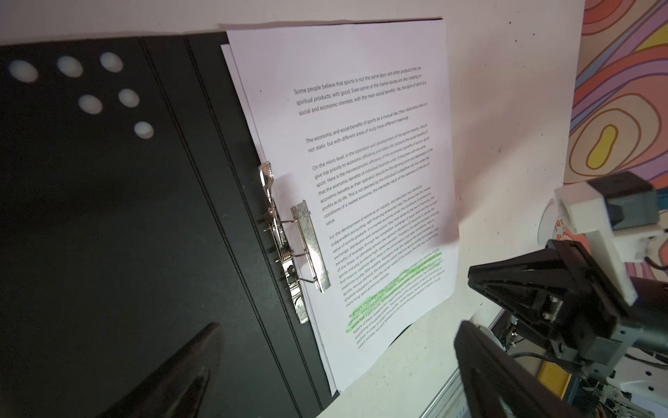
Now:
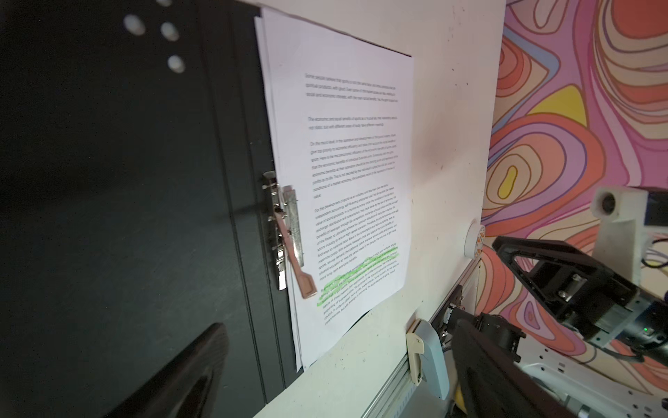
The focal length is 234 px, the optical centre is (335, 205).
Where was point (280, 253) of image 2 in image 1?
[296, 290]
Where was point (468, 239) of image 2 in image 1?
[543, 224]
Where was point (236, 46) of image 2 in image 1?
[205, 87]
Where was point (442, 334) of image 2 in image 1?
[509, 337]
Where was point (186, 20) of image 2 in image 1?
[143, 78]
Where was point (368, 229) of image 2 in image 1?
[401, 241]
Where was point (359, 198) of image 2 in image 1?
[385, 211]
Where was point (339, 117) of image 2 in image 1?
[347, 128]
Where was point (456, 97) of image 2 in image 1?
[514, 51]
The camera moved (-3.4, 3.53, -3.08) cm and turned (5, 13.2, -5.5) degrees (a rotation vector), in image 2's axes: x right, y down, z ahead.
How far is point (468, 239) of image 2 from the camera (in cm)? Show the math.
In image 1: (543, 224)
Lens distortion: small
Corrected for the turn = (543, 224) rotated by (-5, -13.2, 5.5) degrees = (461, 255)
Parallax in y = 255 - 239 = 16 px
Pixels from centre = 255 - 205 = 50 px
Depth = (focal length * move down - pixels from centre * move ahead) / parallax = (234 * 3.53 - 50 * (-3.08)) / 16 = (826.02 - (-154)) / 16 = 980.02 / 16 = 61.3 cm
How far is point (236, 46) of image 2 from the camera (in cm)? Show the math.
In image 1: (205, 87)
Lens distortion: small, but non-square pixels can throw off triangulation
Depth: about 15.0 cm
